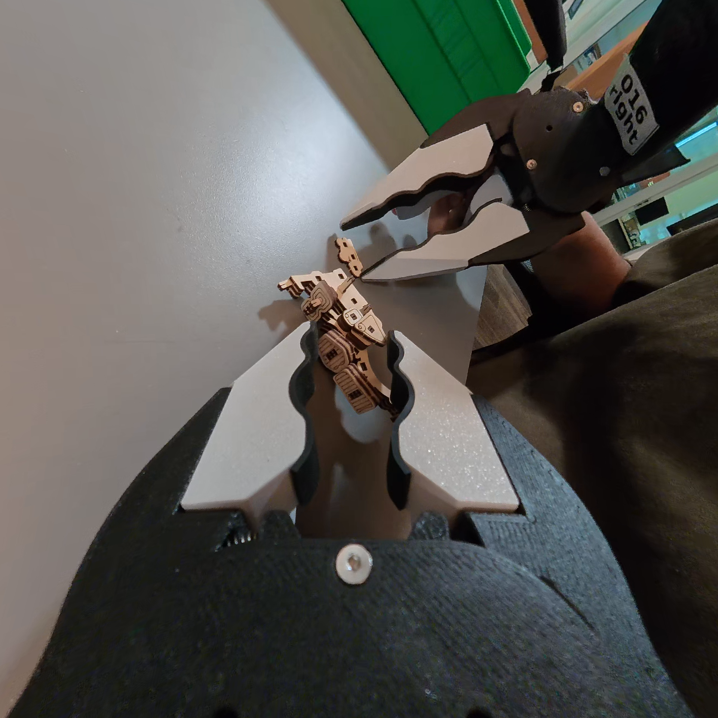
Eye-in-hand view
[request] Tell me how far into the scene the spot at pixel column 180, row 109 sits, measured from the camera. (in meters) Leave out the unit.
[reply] 0.145
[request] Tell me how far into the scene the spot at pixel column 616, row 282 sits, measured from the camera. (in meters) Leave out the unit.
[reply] 0.294
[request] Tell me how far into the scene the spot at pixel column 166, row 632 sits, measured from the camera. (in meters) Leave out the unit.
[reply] 0.043
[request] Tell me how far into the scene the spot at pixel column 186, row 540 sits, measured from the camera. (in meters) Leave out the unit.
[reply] 0.057
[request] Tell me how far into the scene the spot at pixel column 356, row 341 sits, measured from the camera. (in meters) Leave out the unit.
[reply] 0.145
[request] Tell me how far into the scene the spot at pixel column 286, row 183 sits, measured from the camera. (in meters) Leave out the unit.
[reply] 0.178
